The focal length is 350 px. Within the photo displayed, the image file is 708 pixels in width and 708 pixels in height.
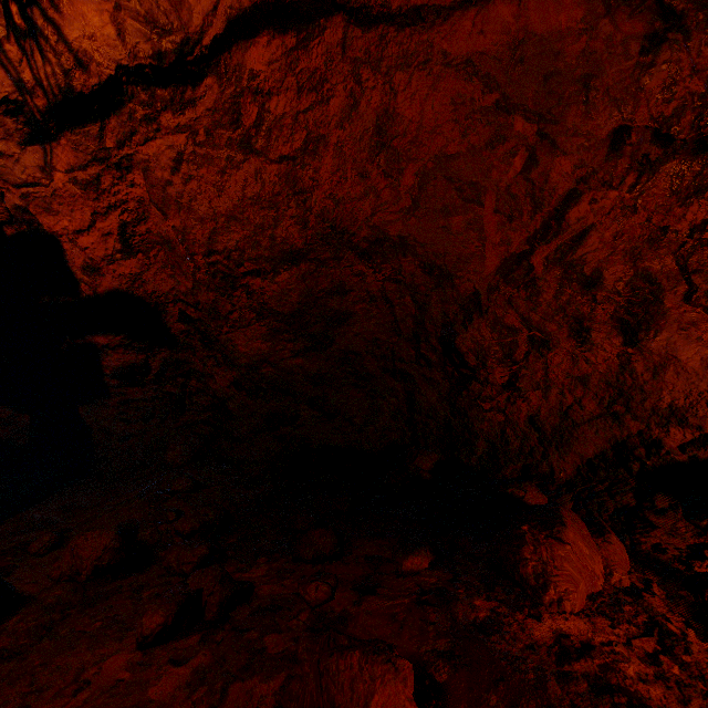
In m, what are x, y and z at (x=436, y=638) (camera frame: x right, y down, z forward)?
(0.24, 0.83, 1.03)

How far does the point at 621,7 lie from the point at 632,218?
90 centimetres

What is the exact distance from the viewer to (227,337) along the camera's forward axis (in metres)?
2.34

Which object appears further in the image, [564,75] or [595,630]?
[564,75]

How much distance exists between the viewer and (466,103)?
1.83 metres

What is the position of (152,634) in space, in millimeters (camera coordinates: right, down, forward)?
(-656, 911, 1149)

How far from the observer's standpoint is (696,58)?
1550 mm

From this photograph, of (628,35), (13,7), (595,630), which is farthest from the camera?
(13,7)

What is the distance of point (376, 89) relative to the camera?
6.06ft

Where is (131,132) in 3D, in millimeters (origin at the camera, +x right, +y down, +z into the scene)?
(-1217, -1211, 1933)

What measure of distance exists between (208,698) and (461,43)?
2.75 meters

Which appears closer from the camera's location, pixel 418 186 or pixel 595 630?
pixel 595 630

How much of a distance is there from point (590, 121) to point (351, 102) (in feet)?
3.87

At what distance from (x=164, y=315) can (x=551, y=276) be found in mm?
2432

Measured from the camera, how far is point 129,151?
6.54ft

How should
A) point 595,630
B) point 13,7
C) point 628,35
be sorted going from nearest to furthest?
point 595,630 < point 628,35 < point 13,7

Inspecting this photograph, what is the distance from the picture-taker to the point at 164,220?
6.98 ft

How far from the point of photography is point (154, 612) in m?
1.18

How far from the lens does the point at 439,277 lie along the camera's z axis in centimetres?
208

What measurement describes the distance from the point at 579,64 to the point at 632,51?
0.69 feet

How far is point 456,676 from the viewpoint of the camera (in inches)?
36.7

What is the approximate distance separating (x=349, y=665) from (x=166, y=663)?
70 centimetres
